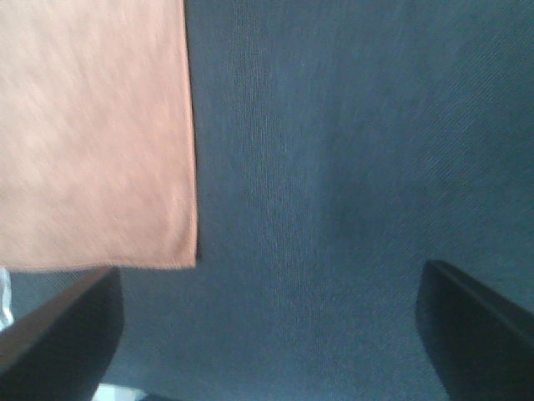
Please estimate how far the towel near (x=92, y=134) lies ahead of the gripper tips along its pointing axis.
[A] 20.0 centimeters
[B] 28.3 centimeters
[A] 20.0 centimeters
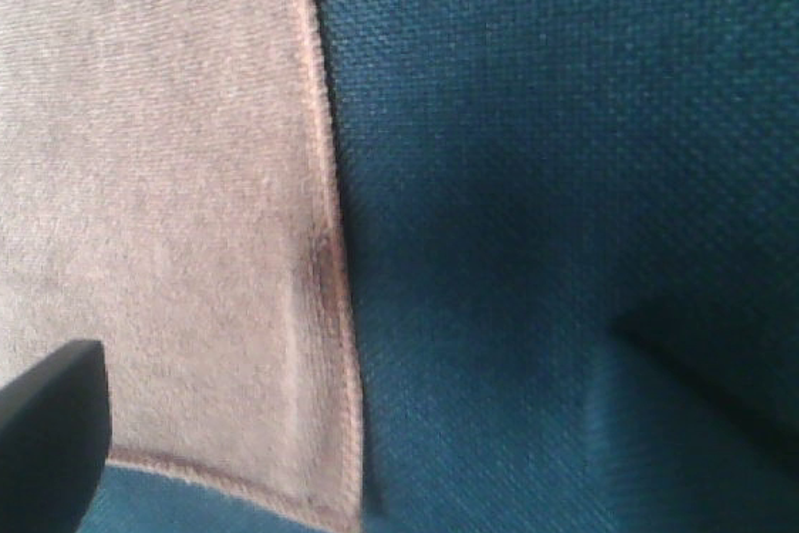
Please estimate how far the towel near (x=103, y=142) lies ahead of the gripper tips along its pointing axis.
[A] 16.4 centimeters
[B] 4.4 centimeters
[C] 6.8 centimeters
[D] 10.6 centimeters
[C] 6.8 centimeters
